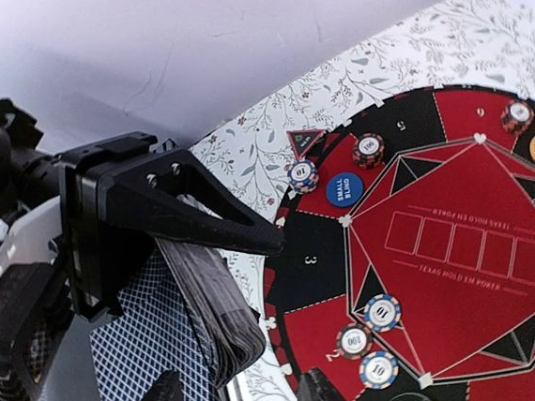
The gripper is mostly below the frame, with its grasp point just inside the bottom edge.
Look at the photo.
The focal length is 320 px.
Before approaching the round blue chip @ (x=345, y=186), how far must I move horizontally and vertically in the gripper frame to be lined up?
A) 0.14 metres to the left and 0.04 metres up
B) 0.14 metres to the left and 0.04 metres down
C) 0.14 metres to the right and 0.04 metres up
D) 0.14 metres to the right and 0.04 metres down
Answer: D
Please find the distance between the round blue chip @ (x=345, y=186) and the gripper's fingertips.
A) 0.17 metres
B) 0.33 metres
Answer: B
